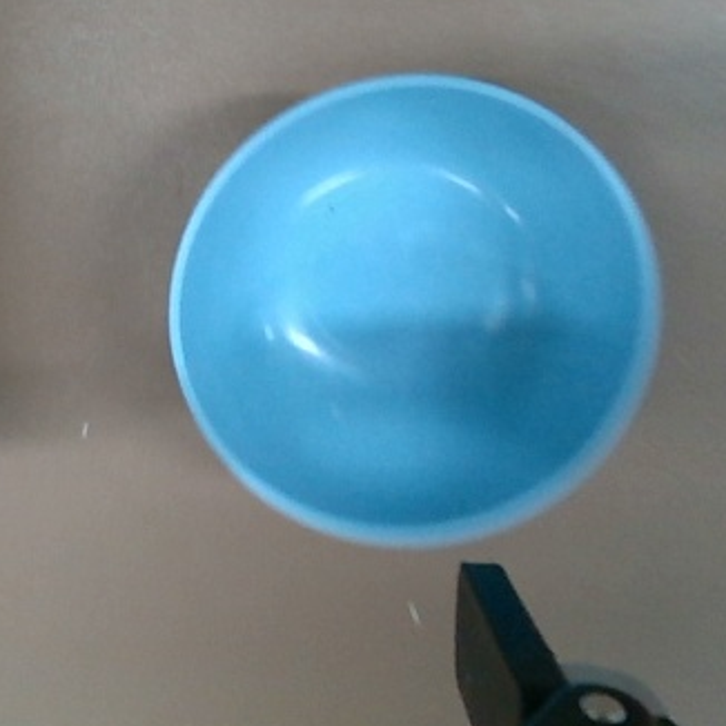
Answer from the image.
I'm curious how wide the blue bowl near <415, 288> is.
A) 6.5 centimetres
B) 3.1 centimetres
C) 13.5 centimetres
-> C)
